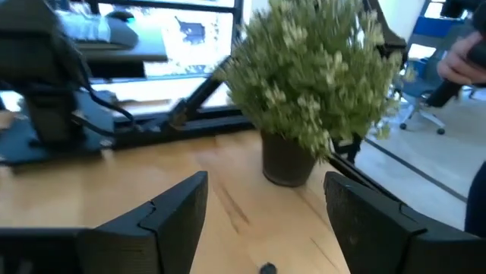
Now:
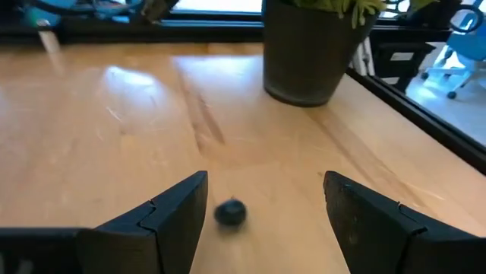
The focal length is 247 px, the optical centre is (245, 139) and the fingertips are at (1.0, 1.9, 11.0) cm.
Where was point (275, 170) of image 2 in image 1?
[285, 241]
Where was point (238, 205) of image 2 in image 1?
[271, 267]
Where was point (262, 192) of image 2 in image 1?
[281, 257]
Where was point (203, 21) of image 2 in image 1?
[212, 120]
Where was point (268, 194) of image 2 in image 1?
[286, 259]
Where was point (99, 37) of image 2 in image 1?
[139, 144]
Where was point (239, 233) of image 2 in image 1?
out of view
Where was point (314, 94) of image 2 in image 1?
[298, 180]
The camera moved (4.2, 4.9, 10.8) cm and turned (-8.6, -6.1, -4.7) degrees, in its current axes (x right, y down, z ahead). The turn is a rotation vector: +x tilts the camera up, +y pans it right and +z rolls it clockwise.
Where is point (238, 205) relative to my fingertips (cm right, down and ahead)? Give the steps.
In image 1: (271, 267)
Lens distortion: small
Corrected for the turn = (271, 267) rotated by (8.6, 6.1, 4.7) degrees = (287, 227)
Disparity in x = 287 - 238 = 49 px
Pixels from centre = 287 - 245 = 42 px
Depth = (focal length * move right - pixels from centre * move ahead) / disparity = (247 * 4.2 - 42 * 10.8) / 49 = (1037.4 - 453.6) / 49 = 583.8 / 49 = 11.9 cm
Right of the camera = (x - centre x) * depth / focal length = (238 - 245) * 11.9 / 247 = -0.3 cm
Down from the camera = (y - centre y) * depth / focal length = (205 - 139) * 11.9 / 247 = 3.2 cm
Offset = (right, down, depth) - fingertips = (-0.3, 3.2, 11.9) - (1.0, 1.9, 11.0) = (-1.3, 1.3, 0.9) cm
Between the fingers? maybe
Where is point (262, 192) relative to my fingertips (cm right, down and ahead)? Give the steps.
In image 1: (281, 257)
Lens distortion: small
Corrected for the turn = (281, 257) rotated by (8.6, 6.1, 4.7) degrees = (297, 219)
Disparity in x = 297 - 262 = 35 px
Pixels from centre = 297 - 245 = 52 px
Depth = (focal length * move right - pixels from centre * move ahead) / disparity = (247 * 4.2 - 52 * 10.8) / 35 = (1037.4 - 561.6) / 35 = 475.8 / 35 = 13.6 cm
Right of the camera = (x - centre x) * depth / focal length = (262 - 245) * 13.6 / 247 = 0.9 cm
Down from the camera = (y - centre y) * depth / focal length = (192 - 139) * 13.6 / 247 = 2.9 cm
Offset = (right, down, depth) - fingertips = (0.9, 2.9, 13.6) - (1.0, 1.9, 11.0) = (-0.1, 1.0, 2.6) cm
Between the fingers? no
